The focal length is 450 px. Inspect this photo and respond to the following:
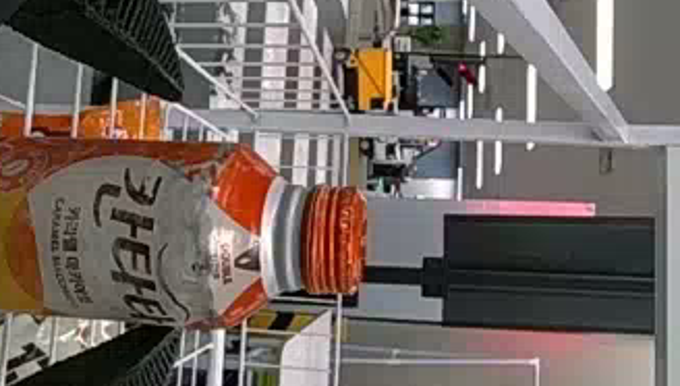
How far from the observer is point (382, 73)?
5.467m

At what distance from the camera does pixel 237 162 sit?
15.1 centimetres

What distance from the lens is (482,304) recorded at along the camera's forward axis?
1275 mm

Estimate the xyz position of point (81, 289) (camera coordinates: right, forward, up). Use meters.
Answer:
(-0.082, 0.144, -0.031)

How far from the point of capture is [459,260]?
1.298 m

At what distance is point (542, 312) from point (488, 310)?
0.152 m

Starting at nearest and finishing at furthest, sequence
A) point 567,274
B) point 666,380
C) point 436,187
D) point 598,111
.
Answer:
point 598,111
point 666,380
point 567,274
point 436,187

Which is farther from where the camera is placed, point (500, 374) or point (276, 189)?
point (500, 374)

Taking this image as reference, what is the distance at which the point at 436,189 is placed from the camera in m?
8.059

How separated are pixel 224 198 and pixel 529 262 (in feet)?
4.212

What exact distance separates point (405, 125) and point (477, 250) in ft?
3.370

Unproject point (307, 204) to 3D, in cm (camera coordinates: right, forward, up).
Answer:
(-1.1, 15.1, -0.4)

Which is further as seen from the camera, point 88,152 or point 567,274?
point 567,274

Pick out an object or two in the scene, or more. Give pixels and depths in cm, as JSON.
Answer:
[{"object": "orange bottle", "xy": [148, 233], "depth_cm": 13.6}]

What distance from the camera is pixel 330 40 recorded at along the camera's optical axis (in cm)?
546.5

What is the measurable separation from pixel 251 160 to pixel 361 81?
546.8cm

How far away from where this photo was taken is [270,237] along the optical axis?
144 mm

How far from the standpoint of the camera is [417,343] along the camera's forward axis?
1.904 metres
